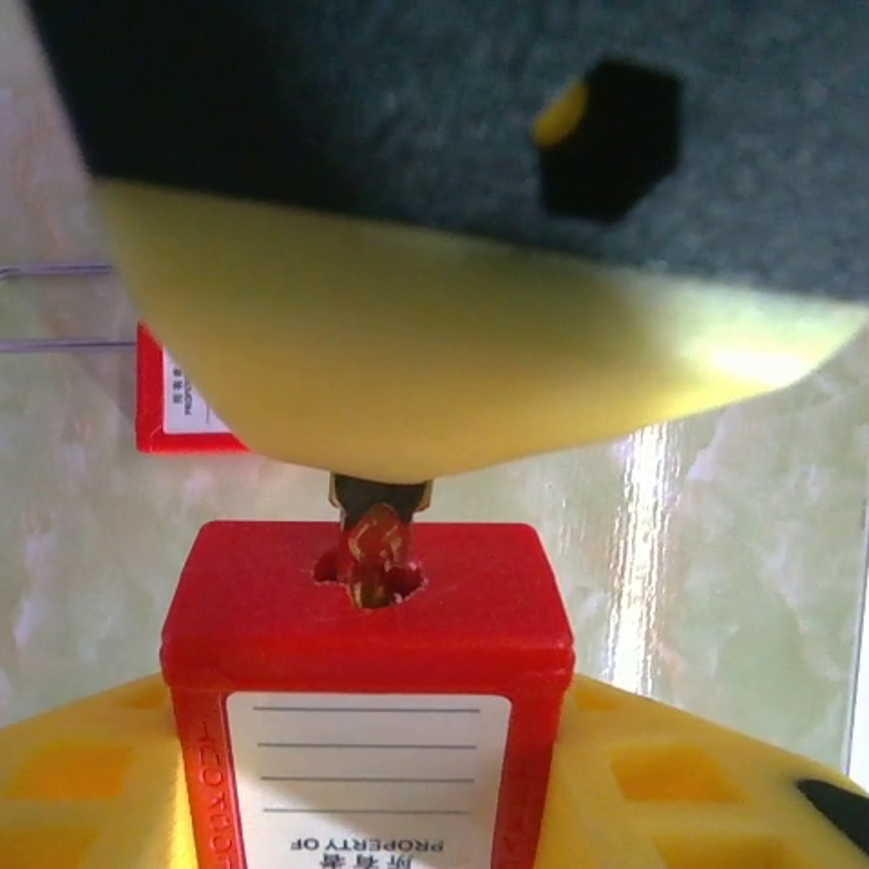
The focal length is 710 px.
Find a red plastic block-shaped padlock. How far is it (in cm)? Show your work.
Pixel: (355, 737)
Edges: (172, 695), (562, 695)
Apparent span = 562 - 172 = 390 px
True span ≈ 3.6 cm
Distance from the camera = focal length · true span / apparent span = 710 · 3.6 / 390 = 6.6 cm
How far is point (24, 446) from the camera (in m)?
0.221
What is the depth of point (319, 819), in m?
0.073
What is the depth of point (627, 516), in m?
0.222
